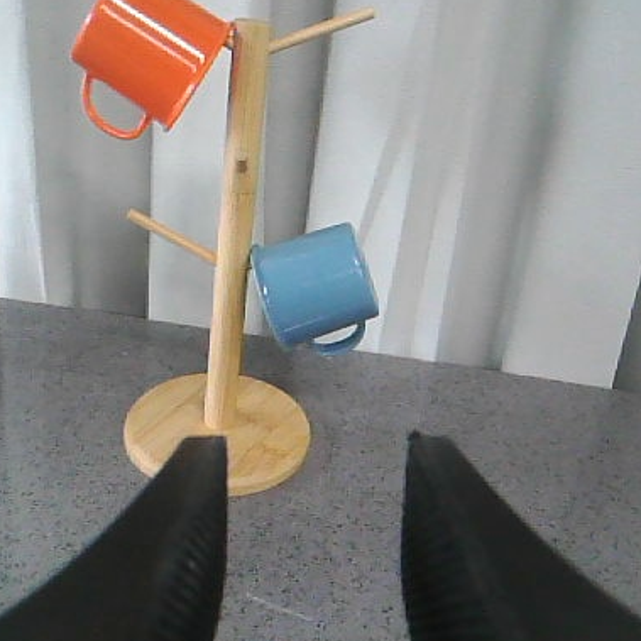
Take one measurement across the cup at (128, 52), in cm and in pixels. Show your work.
Real size ≈ 6.9 cm
Edges: (83, 24), (192, 93)
Size in pixels = sqrt((192 - 83)^2 + (93 - 24)^2) = 129 px
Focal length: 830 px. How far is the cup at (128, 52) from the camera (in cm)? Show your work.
Depth = focal length * real size / size in pixels = 830 * 6.9 / 129 = 44.4 cm
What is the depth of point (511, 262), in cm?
70.3
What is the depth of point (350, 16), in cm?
47.8
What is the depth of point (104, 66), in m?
0.472
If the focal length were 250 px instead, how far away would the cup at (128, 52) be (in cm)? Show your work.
Depth = focal length * real size / size in pixels = 250 * 6.9 / 129 = 13.4 cm
